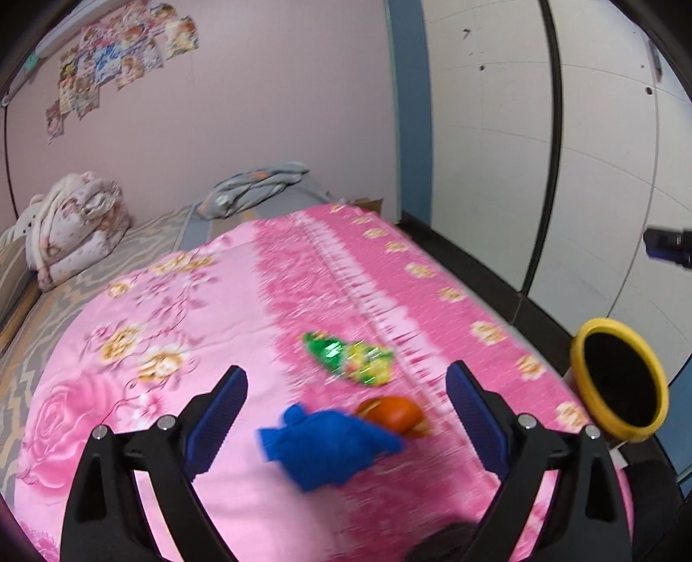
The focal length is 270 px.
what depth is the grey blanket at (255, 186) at 104.7 cm
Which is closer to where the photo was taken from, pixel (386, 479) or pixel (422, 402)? pixel (386, 479)
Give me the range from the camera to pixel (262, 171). 110.6 cm
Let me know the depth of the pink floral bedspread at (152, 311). 41.7 cm
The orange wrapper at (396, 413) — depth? 21.9 cm
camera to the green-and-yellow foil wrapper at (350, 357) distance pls 26.9 cm
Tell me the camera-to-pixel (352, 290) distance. 41.8 cm
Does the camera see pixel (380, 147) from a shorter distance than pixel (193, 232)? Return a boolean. false
